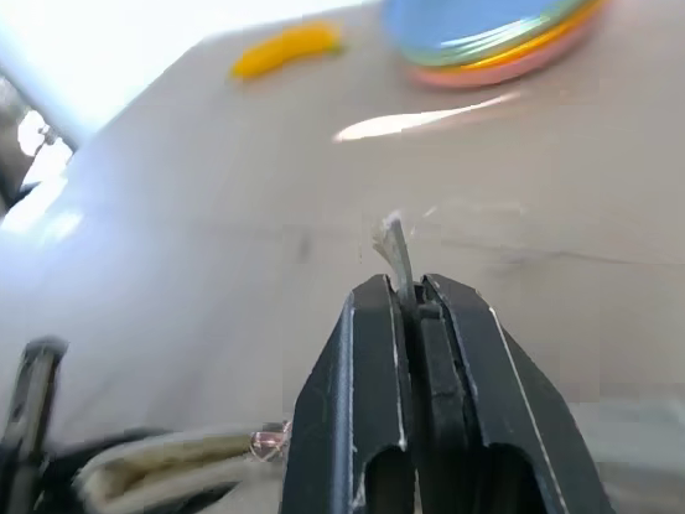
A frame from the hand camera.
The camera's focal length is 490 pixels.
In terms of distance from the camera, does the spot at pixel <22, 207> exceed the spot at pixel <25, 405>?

Yes.

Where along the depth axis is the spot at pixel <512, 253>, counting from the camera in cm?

It's 26.9 centimeters away.

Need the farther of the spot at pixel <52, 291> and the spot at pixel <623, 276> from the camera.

The more distant is the spot at pixel <52, 291>.

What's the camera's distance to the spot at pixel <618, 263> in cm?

I'd say 23.8 centimeters.

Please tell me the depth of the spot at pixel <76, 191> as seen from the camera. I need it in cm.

Estimated at 60.2 centimeters.

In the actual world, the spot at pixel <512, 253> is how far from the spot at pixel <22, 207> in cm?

Straight line: 63.7 centimeters.

